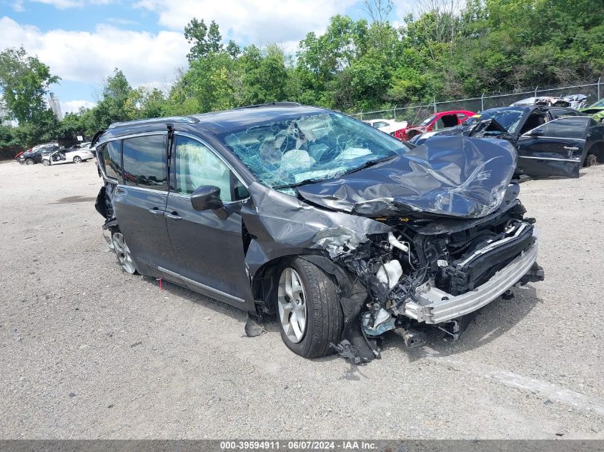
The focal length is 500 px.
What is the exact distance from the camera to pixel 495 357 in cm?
360

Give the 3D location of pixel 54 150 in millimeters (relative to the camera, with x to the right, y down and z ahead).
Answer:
(-20864, -6392, 41844)

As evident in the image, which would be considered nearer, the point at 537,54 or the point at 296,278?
the point at 296,278

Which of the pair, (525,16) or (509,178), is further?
(525,16)

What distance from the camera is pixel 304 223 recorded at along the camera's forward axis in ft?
11.7

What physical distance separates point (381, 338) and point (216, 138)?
7.22ft

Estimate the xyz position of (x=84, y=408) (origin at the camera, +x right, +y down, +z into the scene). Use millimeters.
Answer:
(-1574, 1325, 3592)

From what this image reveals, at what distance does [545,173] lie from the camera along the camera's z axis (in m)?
9.54

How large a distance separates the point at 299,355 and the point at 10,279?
505 centimetres

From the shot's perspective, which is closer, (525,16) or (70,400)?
(70,400)

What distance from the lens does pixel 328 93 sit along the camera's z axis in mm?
37969

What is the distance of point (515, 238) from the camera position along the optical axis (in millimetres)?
3771

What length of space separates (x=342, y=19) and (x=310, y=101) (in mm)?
6626

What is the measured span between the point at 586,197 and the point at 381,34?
34609mm

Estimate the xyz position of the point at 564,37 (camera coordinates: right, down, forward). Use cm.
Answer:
(1504, -1082, 2844)

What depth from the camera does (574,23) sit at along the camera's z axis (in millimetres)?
28359

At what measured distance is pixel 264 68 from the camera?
36.1 meters

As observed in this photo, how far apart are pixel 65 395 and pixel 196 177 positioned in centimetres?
209

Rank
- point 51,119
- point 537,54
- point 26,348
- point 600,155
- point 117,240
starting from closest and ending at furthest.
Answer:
point 26,348 → point 117,240 → point 600,155 → point 537,54 → point 51,119

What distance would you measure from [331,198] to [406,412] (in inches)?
59.8

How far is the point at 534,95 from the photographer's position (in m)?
25.8

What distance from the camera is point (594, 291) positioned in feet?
14.8

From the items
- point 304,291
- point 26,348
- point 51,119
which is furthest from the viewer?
point 51,119
